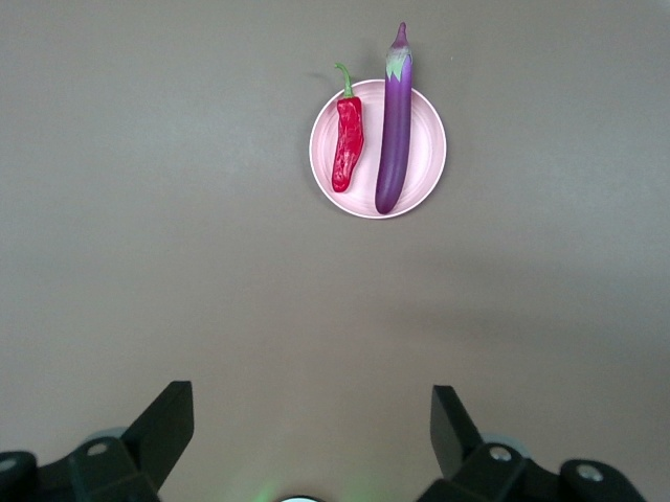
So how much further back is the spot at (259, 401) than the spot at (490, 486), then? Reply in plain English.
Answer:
The range offset of the spot at (259, 401) beyond the spot at (490, 486) is 59.4 cm.
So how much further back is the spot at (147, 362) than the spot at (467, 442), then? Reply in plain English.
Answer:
The range offset of the spot at (147, 362) beyond the spot at (467, 442) is 57.4 cm.
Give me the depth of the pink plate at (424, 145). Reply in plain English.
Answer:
Looking through the camera, the pink plate at (424, 145) is about 60.2 cm away.
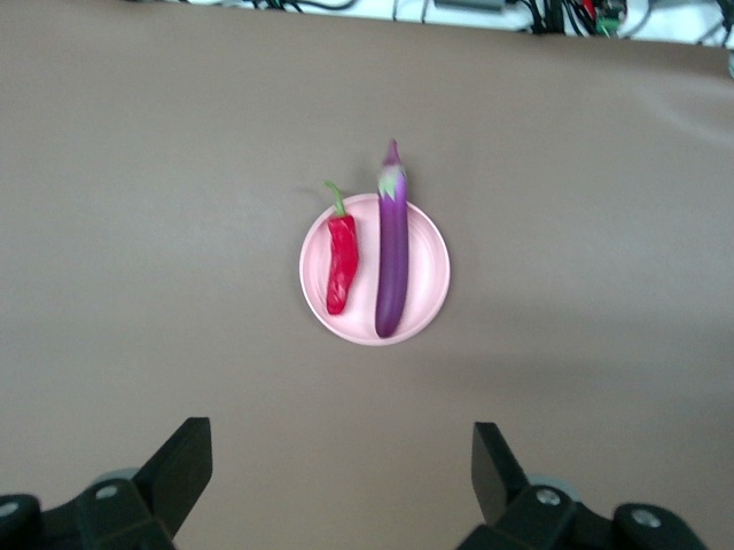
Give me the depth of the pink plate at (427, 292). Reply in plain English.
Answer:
Looking through the camera, the pink plate at (427, 292) is about 60.7 cm away.
